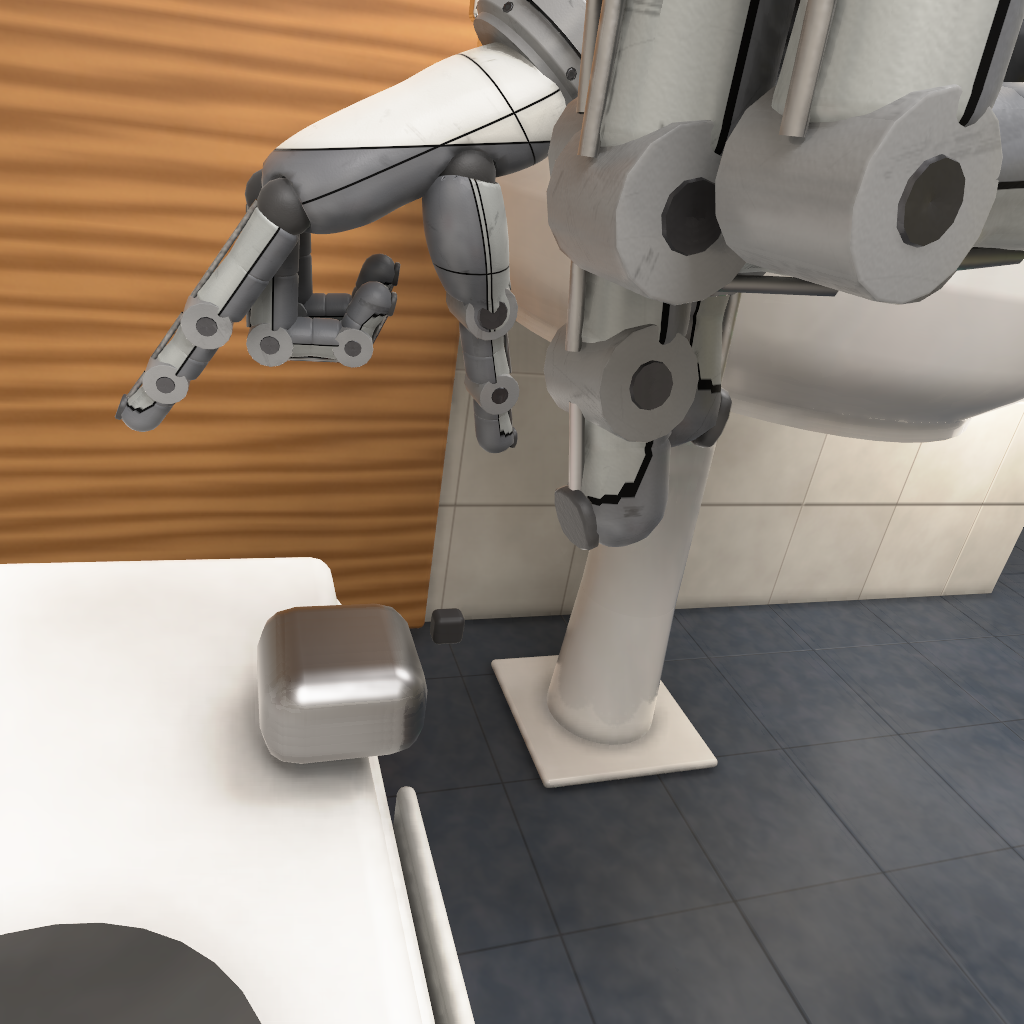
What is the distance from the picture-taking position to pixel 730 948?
1200 mm

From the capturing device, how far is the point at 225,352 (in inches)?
53.93

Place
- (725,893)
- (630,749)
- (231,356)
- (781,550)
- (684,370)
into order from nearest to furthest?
(684,370) → (725,893) → (231,356) → (630,749) → (781,550)

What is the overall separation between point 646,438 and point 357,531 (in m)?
1.536

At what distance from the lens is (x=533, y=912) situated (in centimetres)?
120.5

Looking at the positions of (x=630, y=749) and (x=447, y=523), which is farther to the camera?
(x=447, y=523)

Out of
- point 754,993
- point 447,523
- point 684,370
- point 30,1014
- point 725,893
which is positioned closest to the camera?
point 684,370

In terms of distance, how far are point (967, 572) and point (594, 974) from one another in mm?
1765

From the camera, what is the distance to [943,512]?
7.148 feet

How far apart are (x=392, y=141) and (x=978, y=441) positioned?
2219 millimetres

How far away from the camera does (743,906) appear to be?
1271 millimetres

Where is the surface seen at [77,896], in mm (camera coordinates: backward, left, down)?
(-197, 107, 95)

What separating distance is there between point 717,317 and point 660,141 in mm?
40

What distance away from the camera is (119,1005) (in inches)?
5.64

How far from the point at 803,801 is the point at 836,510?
0.829 metres

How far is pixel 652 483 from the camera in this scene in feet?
0.359

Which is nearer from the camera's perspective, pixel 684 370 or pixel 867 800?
pixel 684 370

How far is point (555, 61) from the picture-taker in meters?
0.272

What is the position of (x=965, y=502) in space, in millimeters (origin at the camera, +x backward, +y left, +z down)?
(-2186, -1237, -26)

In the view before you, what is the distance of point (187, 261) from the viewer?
50.67 inches

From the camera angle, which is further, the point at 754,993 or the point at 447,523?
the point at 447,523

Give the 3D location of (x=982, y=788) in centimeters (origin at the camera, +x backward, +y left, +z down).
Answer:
(-161.0, -94.5, 55.5)

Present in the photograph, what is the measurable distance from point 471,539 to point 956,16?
1.716 metres
